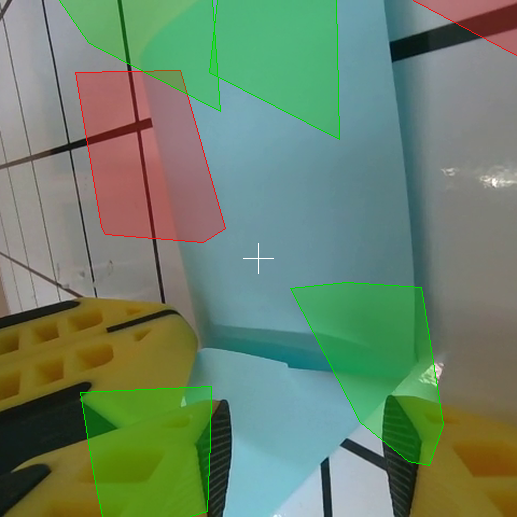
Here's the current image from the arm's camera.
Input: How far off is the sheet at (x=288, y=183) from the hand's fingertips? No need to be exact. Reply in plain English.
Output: Estimated at 6 cm.
